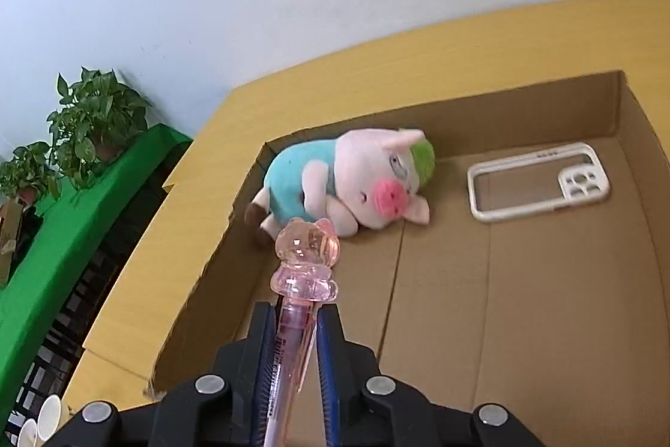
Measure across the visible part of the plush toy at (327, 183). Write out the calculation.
Actual span: about 17.1 cm
Edges: (263, 185), (426, 181)
Apparent span = sqrt((426 - 263)^2 + (185 - 181)^2) = 163 px
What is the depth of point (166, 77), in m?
1.069
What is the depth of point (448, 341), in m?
0.276
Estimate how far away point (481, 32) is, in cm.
58.3
